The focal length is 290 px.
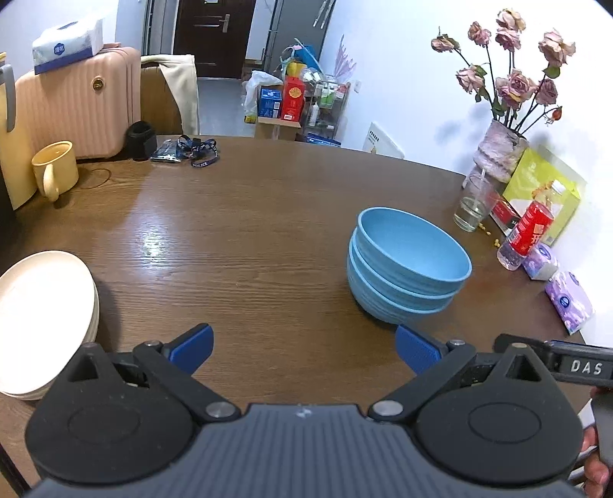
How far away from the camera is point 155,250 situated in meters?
0.353

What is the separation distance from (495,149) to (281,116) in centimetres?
154.3

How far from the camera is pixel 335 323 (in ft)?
1.114

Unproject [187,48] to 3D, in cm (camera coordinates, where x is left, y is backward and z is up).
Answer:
(187.2, -331.3, 324.6)

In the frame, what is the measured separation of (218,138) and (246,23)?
13.912 feet

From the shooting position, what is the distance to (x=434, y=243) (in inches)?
14.17

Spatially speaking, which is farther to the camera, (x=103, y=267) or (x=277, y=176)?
(x=277, y=176)

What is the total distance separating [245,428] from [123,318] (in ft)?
0.988

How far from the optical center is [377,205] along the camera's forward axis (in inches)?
21.66

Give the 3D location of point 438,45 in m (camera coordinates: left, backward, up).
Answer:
(-0.361, -0.563, 0.577)

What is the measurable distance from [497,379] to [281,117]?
79.38 inches

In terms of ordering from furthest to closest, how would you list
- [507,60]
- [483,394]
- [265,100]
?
1. [265,100]
2. [507,60]
3. [483,394]

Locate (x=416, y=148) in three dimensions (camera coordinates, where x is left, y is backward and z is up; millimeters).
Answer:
(-488, -1147, 481)

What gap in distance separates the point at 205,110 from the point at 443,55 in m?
2.603

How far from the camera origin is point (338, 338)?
326 mm

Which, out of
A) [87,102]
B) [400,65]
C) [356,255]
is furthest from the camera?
[400,65]

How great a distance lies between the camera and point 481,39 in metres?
0.467

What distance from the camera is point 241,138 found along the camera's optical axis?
63.9cm

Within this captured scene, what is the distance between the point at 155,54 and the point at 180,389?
14.399 ft

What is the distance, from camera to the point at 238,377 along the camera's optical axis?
26.6cm

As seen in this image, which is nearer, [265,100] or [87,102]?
[87,102]

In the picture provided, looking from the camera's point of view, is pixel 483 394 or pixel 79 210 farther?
pixel 79 210

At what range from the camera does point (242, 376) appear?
268 mm
